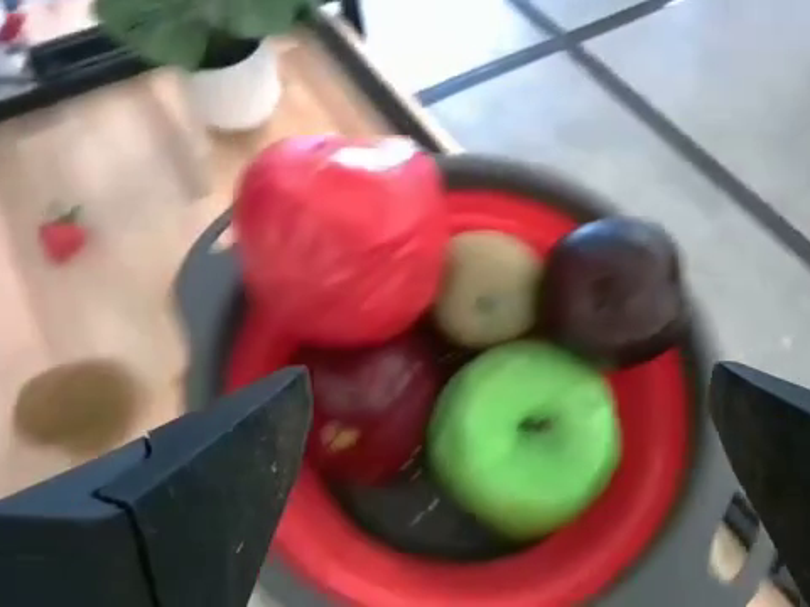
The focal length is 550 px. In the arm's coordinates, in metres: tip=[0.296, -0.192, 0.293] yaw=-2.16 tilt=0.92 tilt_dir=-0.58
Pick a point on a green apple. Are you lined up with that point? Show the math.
Green apple: at (523, 427)
Going straight down, the gripper lands at: (503, 506)
Offset right in the image ≈ 0.008 m
Offset up in the image ≈ 0.027 m
Image right, in the arm's axes = (cos(yaw), sin(yaw)) = (cos(-2.16), sin(-2.16)) = (-0.556, -0.831)
Image up, in the arm's axes = (-sin(yaw), cos(yaw)) = (0.831, -0.556)
Move = offset right × image right + offset up × image up = 0.008 × (-0.556, -0.831) + 0.027 × (0.831, -0.556) = (0.018, -0.022) m
Goal = tip + move = (0.296, -0.192) + (0.018, -0.022) = (0.314, -0.214) m
Distance to move = √(0.018² + (-0.022)²) = 0.028 m
Lined up (within 0.02 m)? 0.028 ≥ 0.02, so no
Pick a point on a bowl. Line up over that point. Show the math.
Bowl: at (653, 440)
Going straight down, the gripper lands at: (503, 506)
Offset right in the image ≈ 0.062 m
Offset up in the image ≈ 0.027 m
Image right, in the arm's axes = (cos(yaw), sin(yaw)) = (cos(-2.16), sin(-2.16)) = (-0.556, -0.831)
Image up, in the arm's axes = (-sin(yaw), cos(yaw)) = (0.831, -0.556)
Move = offset right × image right + offset up × image up = 0.062 × (-0.556, -0.831) + 0.027 × (0.831, -0.556) = (-0.012, -0.067) m
Goal = tip + move = (0.296, -0.192) + (-0.012, -0.067) = (0.284, -0.259) m
Distance to move = √((-0.012)² + (-0.067)²) = 0.068 m
Lined up before the move (within 0.02 m)? 0.068 ≥ 0.02, so no
